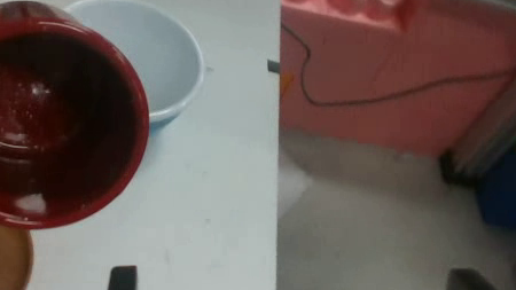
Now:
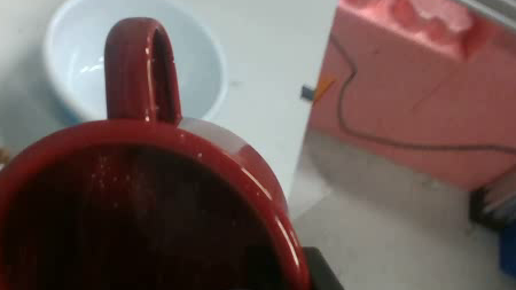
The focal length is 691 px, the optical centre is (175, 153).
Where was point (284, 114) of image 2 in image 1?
[258, 89]
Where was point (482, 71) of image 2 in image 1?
[422, 38]
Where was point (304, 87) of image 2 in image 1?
[269, 61]
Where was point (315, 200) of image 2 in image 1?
[299, 191]
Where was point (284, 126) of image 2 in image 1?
[260, 100]
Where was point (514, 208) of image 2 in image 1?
[481, 161]
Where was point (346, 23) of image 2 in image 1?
[292, 19]
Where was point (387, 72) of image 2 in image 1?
[337, 58]
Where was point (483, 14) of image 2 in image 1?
out of view
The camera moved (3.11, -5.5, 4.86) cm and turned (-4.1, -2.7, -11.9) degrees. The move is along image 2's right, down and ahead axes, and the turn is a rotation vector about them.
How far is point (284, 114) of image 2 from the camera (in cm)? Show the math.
Same point in image 1: (258, 89)
Lens distortion: small
With the camera's turn undone = (258, 89) rotated by (4.1, 2.7, 11.9) degrees = (309, 61)
Disparity in y = 61 - 114 = -53 px
Pixels from centre = 61 - 153 = -92 px
Depth = (focal length × move down - pixels from centre × move ahead) / disparity = (691 × (-5.5) - (-92) × 4.86) / (-53) = (-3800.5 - (-447.12)) / (-53) = -3353.38 / (-53) = 63.3 cm
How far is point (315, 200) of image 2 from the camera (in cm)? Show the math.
Same point in image 1: (299, 191)
Lens distortion: small
With the camera's turn undone = (299, 191) rotated by (4.1, 2.7, 11.9) degrees = (327, 170)
Disparity in y = 170 - 200 = -30 px
Pixels from centre = 170 - 153 = 17 px
Depth = (focal length × move down - pixels from centre × move ahead) / disparity = (691 × (-5.5) - 17 × 4.86) / (-30) = (-3800.5 - 82.62) / (-30) = -3883.12 / (-30) = 129.4 cm
